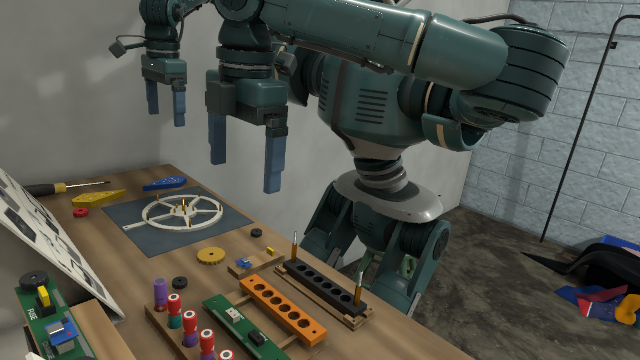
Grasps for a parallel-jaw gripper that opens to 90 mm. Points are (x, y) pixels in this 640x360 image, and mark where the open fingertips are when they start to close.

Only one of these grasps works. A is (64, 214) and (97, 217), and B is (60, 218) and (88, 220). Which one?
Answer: A

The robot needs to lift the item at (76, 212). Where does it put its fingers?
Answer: [[67, 214], [94, 216]]

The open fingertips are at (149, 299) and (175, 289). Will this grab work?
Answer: No

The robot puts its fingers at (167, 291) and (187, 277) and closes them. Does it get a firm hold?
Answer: Yes

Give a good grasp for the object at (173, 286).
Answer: [[165, 287], [195, 283]]

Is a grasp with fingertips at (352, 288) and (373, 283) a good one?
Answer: No

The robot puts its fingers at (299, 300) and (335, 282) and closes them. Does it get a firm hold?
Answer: Yes

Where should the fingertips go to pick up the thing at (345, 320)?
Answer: [[354, 280], [373, 292]]

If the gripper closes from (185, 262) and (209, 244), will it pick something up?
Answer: No

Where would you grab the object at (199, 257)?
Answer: [[190, 258], [231, 256]]

